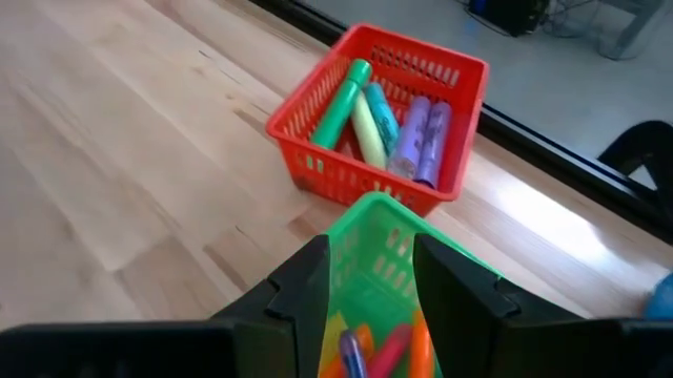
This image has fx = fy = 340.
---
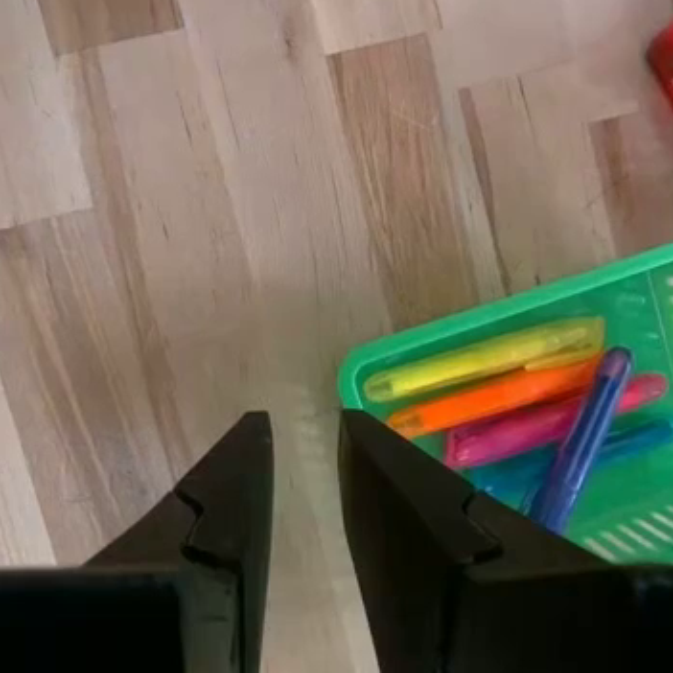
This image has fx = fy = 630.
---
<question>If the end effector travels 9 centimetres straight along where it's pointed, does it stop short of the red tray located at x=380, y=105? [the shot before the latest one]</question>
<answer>Yes.</answer>
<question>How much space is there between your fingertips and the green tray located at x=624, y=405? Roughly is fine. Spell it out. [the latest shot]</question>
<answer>Seventeen centimetres.</answer>
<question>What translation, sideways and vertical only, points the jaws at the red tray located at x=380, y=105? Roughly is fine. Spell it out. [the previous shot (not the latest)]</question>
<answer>Two centimetres to the right, two centimetres up.</answer>
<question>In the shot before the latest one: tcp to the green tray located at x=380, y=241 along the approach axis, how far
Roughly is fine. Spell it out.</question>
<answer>Six centimetres.</answer>
